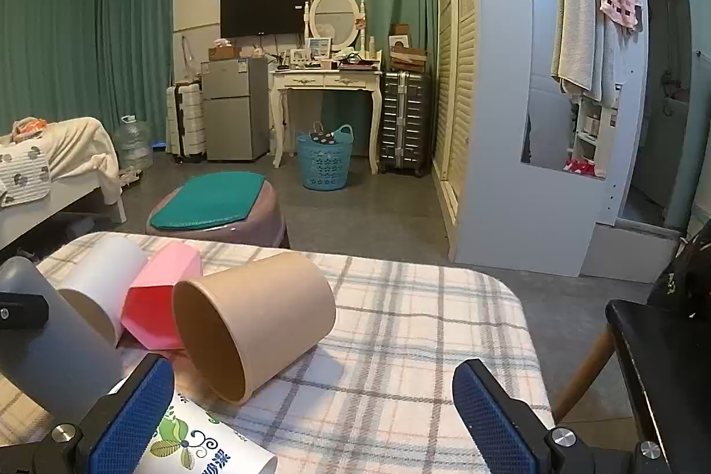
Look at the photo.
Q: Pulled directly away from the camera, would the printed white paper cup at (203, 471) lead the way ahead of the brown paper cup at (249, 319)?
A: No
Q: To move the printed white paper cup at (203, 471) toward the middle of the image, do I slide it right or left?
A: Right
